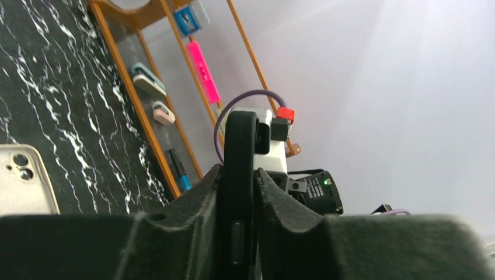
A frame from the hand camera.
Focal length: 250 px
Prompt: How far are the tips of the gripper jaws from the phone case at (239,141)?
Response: 1.9 in

